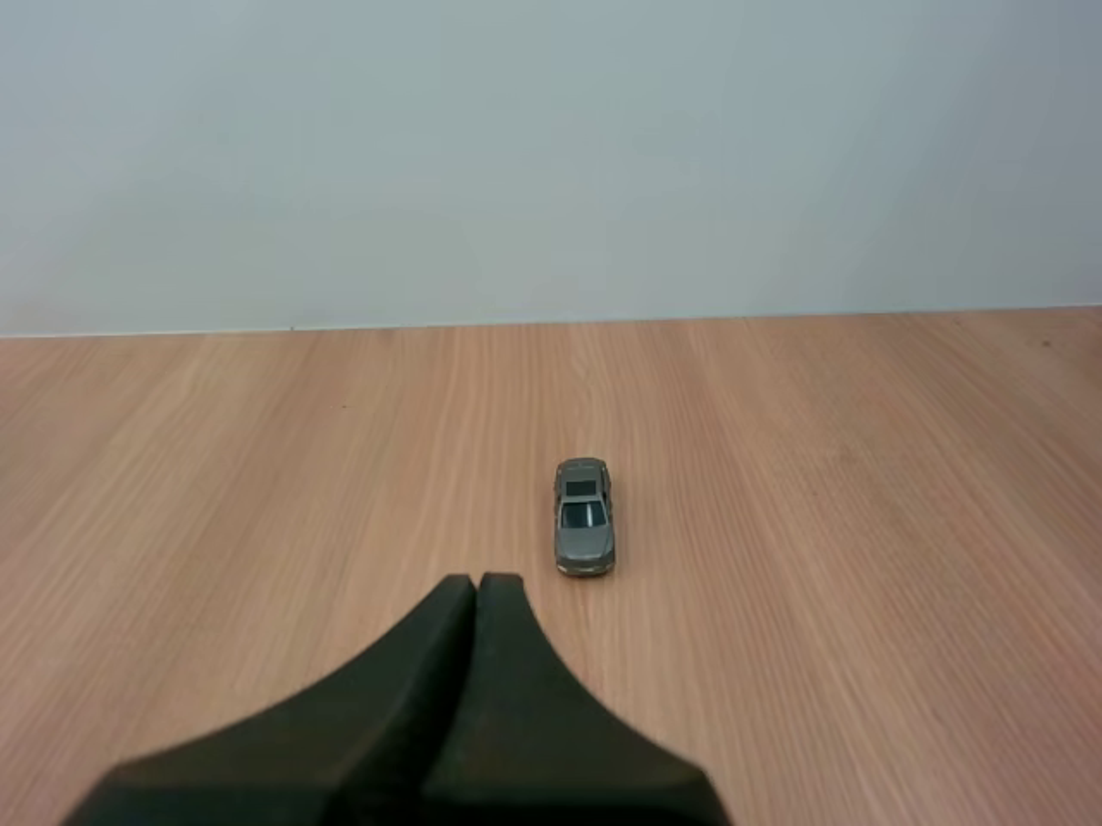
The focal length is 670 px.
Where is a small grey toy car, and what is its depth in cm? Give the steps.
Location: (582, 482)
Endpoints: (555, 517), (612, 517)
Size in the image = 612 - 555 = 57 px
Real size ≈ 2.5 cm
Distance = focal length × real size / size in the image = 670 × 2.5 / 57 = 29.4 cm
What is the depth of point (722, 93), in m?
0.40
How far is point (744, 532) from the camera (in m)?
0.31
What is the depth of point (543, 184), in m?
0.43
